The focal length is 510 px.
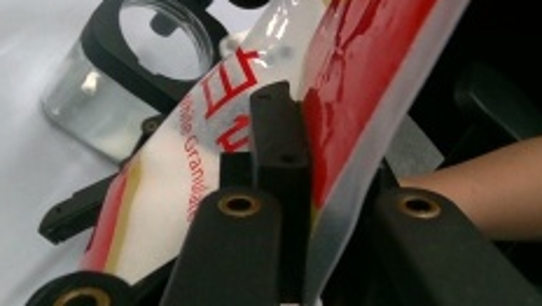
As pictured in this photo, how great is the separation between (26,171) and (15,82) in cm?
5.6

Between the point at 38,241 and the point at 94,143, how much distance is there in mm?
66

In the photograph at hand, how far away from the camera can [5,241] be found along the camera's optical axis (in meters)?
0.252

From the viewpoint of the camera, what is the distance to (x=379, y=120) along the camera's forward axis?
0.074m

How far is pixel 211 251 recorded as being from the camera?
0.067m

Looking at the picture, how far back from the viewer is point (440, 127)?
1.393m

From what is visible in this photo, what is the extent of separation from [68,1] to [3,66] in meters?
0.074

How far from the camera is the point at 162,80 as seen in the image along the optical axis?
0.251 metres

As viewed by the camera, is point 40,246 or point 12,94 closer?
point 40,246

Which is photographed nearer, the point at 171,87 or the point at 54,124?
the point at 171,87

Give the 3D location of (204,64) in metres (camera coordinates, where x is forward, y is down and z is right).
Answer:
(0.287, -0.051, -0.038)

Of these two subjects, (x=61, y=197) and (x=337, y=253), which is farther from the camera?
(x=61, y=197)

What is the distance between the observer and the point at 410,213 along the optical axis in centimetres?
7.5

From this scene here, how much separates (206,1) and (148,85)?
0.081 metres

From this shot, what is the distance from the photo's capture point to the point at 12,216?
0.259 metres

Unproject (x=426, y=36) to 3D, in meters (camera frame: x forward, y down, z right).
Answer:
(0.068, -0.016, 0.021)

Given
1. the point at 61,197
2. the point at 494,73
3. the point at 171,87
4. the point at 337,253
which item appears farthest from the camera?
the point at 494,73

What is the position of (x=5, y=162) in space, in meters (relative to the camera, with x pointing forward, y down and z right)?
(0.267, 0.005, -0.143)

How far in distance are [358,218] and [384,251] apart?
0.011 metres

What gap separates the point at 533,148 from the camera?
1.320 ft

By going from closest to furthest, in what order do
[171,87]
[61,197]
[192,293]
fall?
[192,293], [171,87], [61,197]

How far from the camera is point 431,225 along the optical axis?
2.86 inches

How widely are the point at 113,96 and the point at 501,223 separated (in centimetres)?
28.9
